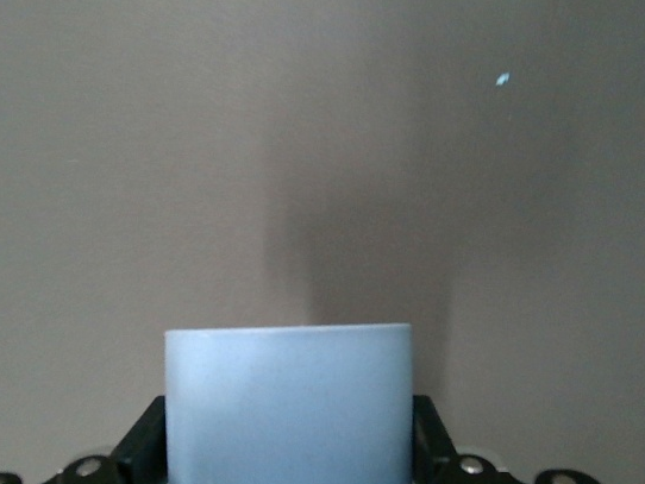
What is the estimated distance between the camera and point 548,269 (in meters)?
0.25

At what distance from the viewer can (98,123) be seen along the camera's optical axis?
254mm

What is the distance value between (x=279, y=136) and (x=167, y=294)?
0.11 metres

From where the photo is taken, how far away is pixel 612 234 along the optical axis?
25.1 centimetres

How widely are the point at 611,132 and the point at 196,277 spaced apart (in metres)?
0.24

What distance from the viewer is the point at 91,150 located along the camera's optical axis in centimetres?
25.4

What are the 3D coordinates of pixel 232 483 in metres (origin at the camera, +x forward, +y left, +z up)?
(0.114, 0.023, -0.061)

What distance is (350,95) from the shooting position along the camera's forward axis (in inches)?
9.99

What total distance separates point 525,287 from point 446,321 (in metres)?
0.05

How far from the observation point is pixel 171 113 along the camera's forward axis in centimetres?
25.4

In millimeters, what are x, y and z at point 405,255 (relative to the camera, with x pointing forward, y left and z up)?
(252, -45, -7)

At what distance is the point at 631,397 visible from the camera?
24.9 cm

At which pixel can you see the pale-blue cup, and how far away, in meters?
[288,427], 0.114 meters

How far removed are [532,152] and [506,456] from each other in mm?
166

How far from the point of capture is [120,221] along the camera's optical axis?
9.97 inches
